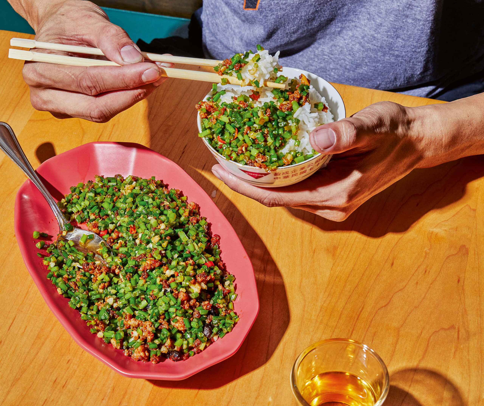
Q: What would you say the width of the white ceramic bowl at (291, 169) is?
A: 9.7cm
Q: the chopped garlic chive stir fry at (143, 269) how wide
A: 12.7cm
Q: Please estimate the real-world length of the pair of bamboo chopsticks at (111, 63), taking its longest visible dimension.
A: 21.9cm
Q: Figure out the length of the wooden chopstick at (101, 62).
A: 22.1cm
Q: What is the length of the clump of rice on chopsticks at (252, 67) at its widest or tallest, whichever is longer?
A: 5.2cm
Q: Find the distance between the clump of rice on chopsticks at (252, 67) and the camera.
A: 38.4cm
